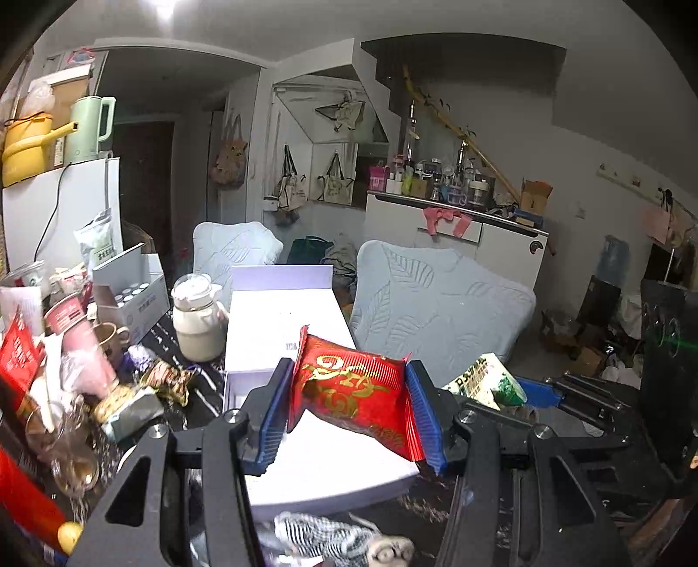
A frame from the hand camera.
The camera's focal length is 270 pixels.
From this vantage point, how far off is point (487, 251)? 1.35 m.
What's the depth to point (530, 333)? 2.10 m.
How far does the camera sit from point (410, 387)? 0.10 m.
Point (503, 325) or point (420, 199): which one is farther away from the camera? Point (420, 199).
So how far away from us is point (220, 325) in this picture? 0.46 m.
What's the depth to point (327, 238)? 2.35 m.
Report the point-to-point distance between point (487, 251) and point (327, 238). 1.42 m.
